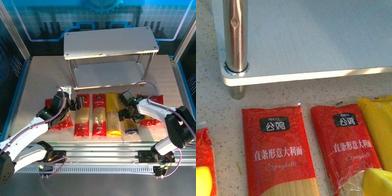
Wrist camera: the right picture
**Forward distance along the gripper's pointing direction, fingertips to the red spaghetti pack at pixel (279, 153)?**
About 4.3 in along the axis.

